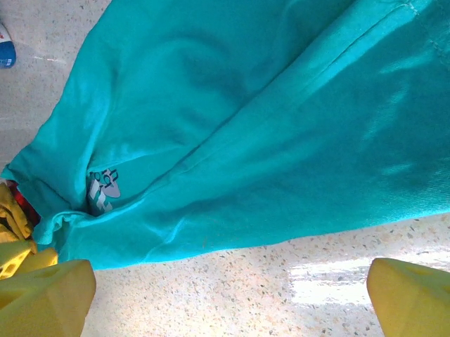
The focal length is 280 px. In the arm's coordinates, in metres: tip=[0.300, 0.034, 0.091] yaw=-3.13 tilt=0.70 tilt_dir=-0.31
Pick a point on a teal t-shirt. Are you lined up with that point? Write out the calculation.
Teal t-shirt: at (213, 126)
Spot straight below the gripper: (318, 205)
Error right in the image ≈ -0.073 m
Error up in the image ≈ 0.041 m
Image right, in the arm's axes = (cos(yaw), sin(yaw)) = (cos(-3.13), sin(-3.13)) = (-1.000, -0.012)
Image up, in the arm's axes = (-sin(yaw), cos(yaw)) = (0.012, -1.000)
Move = error right · image right + error up · image up = -0.073 · (-1.000, -0.012) + 0.041 · (0.012, -1.000) = (0.073, -0.040) m
Target = tip + move = (0.300, 0.034) + (0.073, -0.040) = (0.373, -0.006) m
Length of the move = √(0.073² + (-0.040)²) = 0.083 m
Lined up (within 0.02 m)? 0.083 ≥ 0.02, so no
